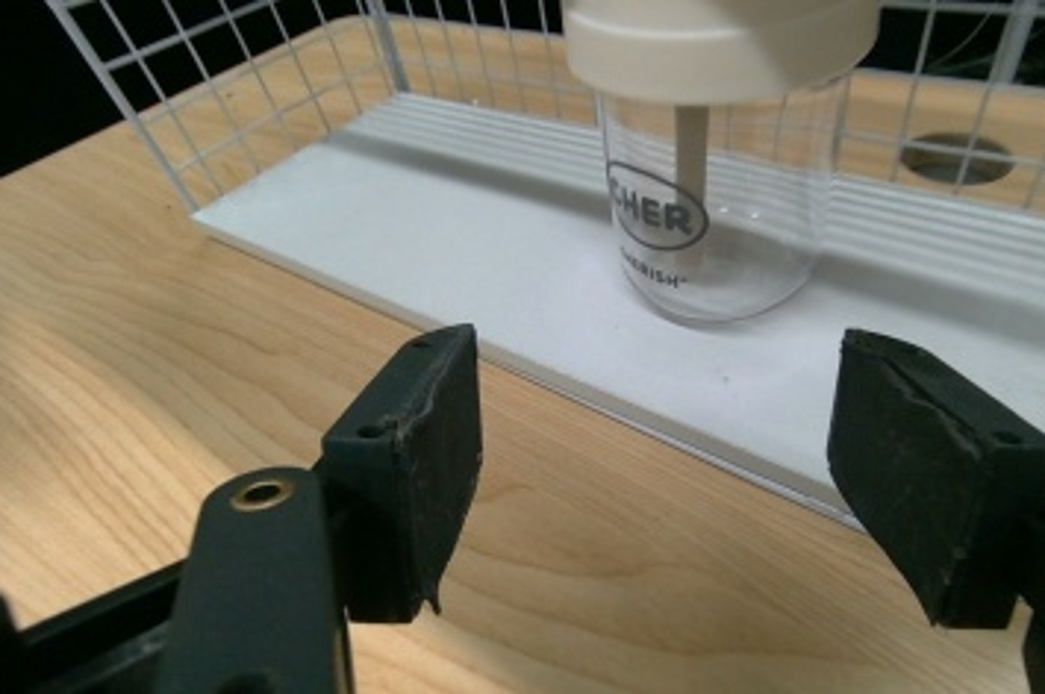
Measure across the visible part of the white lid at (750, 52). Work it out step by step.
True size: about 7.5 cm
Opposite edges: (569, 52), (863, 52)
Size in pixels = 863 - 569 = 294 px
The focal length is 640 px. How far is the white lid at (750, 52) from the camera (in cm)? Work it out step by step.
Distance from the camera = focal length * true size / size in pixels = 640 * 7.5 / 294 = 16.3 cm
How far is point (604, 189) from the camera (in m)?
0.295
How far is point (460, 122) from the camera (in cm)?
36.8
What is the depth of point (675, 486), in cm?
19.9
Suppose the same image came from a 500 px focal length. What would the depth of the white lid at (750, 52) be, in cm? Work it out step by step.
Distance from the camera = focal length * true size / size in pixels = 500 * 7.5 / 294 = 12.8 cm
